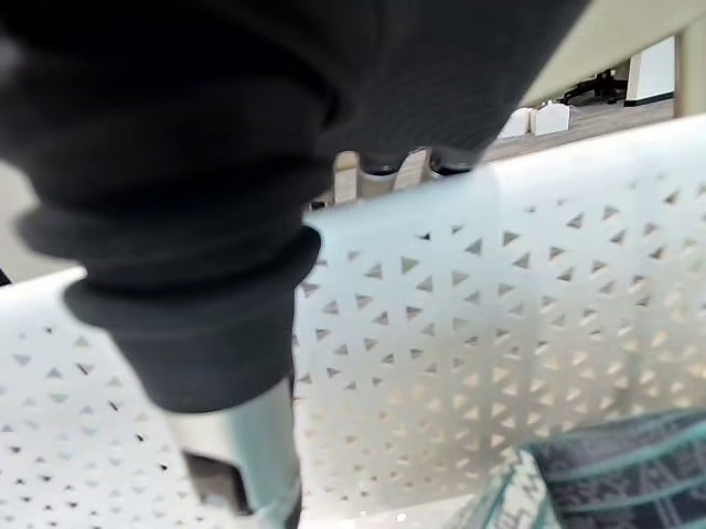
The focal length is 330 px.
Of the point at (x=348, y=449) and the point at (x=75, y=366), the one in front from the camera's view is the point at (x=75, y=366).
The real-world distance between the point at (x=694, y=127) and the point at (x=65, y=434) is approximately 22.7 centimeters.
Measured point to point, the point at (x=75, y=366) and the point at (x=348, y=449) are 10.0 centimeters apart.
The distance from the camera to the point at (x=694, y=127) exceeds that to the point at (x=287, y=279) by 4.0 centimeters.
Relative to the camera, the point at (x=65, y=434) sits at a depth of 11.6 centimeters.
Between the point at (x=501, y=216) and the point at (x=287, y=279), the distance is 7.3 centimeters.
Relative to the camera, the point at (x=361, y=316) sits at a depth of 11.1 centimeters.
